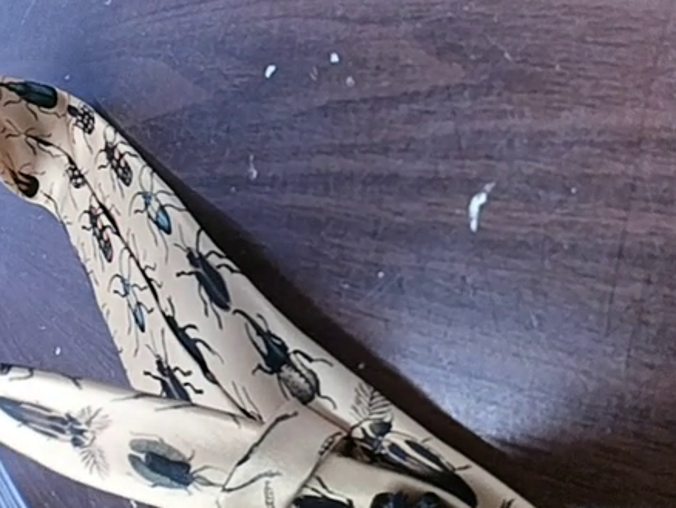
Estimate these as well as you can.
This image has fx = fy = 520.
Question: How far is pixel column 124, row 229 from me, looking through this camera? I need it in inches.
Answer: 6 in.

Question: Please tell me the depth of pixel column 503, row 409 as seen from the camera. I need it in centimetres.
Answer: 9 cm.

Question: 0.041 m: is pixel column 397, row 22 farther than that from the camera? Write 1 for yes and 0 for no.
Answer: 1

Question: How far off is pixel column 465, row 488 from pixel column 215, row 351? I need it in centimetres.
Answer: 7 cm.

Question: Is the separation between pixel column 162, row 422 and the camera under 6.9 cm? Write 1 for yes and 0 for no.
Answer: 0

